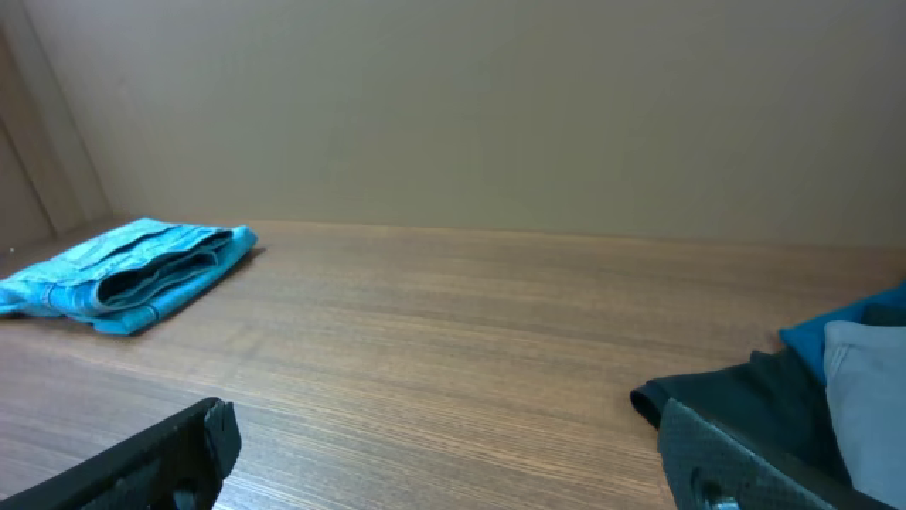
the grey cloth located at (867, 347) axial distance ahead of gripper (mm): 201
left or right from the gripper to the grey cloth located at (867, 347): right
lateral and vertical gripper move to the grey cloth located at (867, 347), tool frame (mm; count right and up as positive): (301, -127)
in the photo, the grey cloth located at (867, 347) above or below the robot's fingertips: above
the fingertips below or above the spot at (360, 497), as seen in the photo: above
